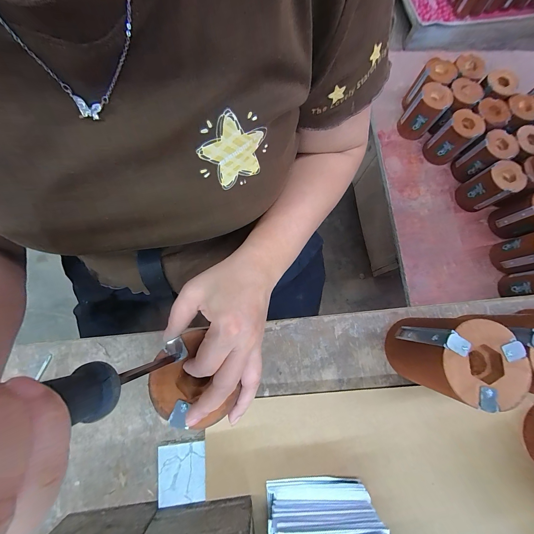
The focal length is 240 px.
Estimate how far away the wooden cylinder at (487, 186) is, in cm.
56.9
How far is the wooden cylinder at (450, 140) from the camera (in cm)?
59.7
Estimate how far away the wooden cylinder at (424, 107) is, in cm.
60.0
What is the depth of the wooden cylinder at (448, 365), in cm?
25.7
